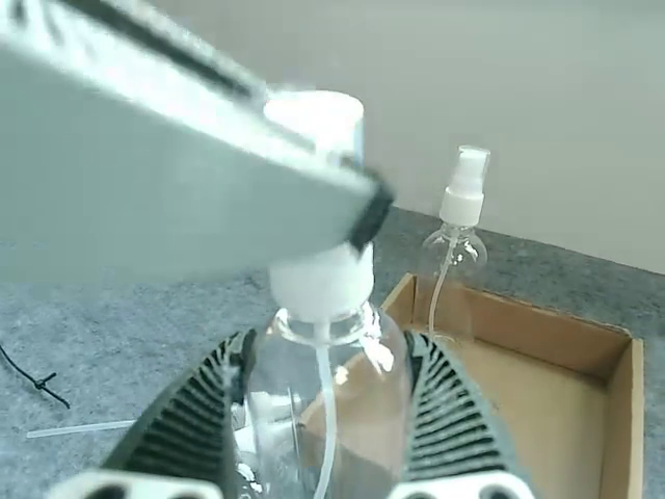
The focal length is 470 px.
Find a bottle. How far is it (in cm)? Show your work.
Position in the image: (453, 254)
Edges: (427, 237), (484, 247)
Span in the image = sqrt((484 - 427)**2 + (247 - 237)**2) = 58 px
True span ~ 3.5 cm
Depth = focal length * true span / span in the image = 470 * 3.5 / 58 = 28.4 cm
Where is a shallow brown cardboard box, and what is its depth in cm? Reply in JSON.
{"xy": [562, 376], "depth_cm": 31.3}
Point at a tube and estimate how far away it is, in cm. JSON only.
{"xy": [322, 330], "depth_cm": 10.0}
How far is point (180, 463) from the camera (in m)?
0.080
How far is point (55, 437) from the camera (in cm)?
27.7
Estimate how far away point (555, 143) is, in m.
0.415
